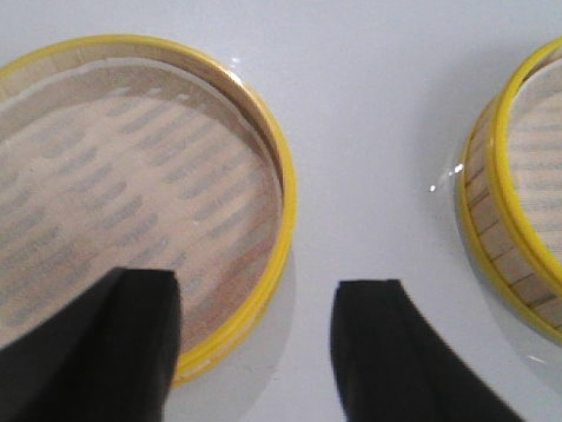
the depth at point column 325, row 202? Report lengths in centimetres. about 40.6 cm
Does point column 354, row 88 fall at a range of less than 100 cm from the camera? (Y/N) Y
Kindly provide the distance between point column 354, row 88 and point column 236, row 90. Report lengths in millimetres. about 106 mm
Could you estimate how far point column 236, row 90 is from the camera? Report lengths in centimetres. about 37.2 cm
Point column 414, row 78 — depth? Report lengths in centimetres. about 44.0 cm
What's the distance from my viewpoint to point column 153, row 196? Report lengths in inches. about 15.1 in
